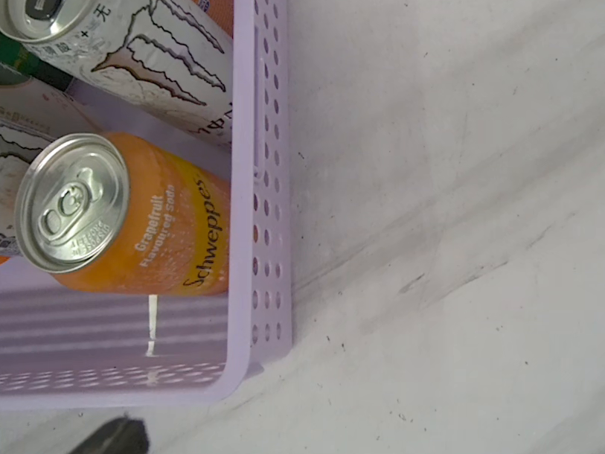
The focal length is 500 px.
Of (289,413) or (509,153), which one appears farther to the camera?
(289,413)

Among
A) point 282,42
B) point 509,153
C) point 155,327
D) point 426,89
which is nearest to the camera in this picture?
point 509,153

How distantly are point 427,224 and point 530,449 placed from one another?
0.380 ft

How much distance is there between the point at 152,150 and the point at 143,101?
31 mm

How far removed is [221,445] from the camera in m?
0.307

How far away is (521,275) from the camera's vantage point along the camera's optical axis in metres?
0.254

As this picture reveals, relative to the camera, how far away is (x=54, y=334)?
361 mm

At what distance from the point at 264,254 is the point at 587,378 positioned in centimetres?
17.1

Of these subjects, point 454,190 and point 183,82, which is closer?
point 183,82

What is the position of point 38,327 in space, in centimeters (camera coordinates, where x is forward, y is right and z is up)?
(36.7, -16.5, -5.7)

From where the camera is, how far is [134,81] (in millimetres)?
230

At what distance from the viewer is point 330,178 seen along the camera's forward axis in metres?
0.302

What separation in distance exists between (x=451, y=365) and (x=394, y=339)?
33 millimetres

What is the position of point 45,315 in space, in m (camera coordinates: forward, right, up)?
(0.367, -0.161, -0.050)

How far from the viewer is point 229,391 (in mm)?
220

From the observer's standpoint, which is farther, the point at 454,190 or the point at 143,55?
the point at 454,190

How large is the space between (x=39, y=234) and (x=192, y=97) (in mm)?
85

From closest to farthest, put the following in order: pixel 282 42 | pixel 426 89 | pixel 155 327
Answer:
1. pixel 426 89
2. pixel 282 42
3. pixel 155 327

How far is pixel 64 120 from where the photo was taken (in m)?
0.324

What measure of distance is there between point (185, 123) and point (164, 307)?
0.112 meters

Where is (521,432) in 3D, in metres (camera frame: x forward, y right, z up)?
(0.246, 0.110, -0.095)

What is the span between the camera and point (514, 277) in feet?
0.836

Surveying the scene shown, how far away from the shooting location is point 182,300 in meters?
0.330
